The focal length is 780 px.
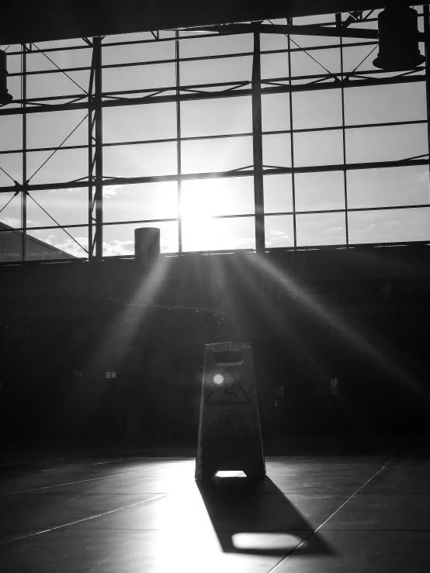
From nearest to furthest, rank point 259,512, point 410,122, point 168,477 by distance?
point 259,512
point 168,477
point 410,122

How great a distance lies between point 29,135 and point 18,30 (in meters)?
18.2

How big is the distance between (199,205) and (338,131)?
15.9 ft

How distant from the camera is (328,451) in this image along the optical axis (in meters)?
15.4

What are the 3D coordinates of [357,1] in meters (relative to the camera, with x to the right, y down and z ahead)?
(1.47, -2.93, 8.02)

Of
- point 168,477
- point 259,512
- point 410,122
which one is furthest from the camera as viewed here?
point 410,122

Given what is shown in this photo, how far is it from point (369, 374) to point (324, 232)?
5.42 metres

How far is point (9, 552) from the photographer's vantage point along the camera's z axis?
5.04 meters

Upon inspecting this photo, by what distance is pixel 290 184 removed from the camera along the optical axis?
2419 centimetres

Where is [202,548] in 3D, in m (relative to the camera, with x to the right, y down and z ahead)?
(-0.08, 1.70, 5.05)

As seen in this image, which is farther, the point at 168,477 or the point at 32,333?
the point at 32,333

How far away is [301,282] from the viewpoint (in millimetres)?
23594

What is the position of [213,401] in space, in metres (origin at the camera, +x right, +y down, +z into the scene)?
(-0.02, 1.36, 9.25)

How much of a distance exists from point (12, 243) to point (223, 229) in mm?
7309

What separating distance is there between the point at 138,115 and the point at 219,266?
19.1 ft

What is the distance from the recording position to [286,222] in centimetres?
2403

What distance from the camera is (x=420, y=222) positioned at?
76.3 ft

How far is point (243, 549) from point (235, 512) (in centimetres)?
162

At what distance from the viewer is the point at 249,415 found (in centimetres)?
911

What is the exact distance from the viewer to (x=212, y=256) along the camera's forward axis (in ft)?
79.5

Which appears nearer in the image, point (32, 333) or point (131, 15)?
point (131, 15)

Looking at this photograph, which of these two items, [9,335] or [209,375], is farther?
[9,335]

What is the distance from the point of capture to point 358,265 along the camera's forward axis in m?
23.7
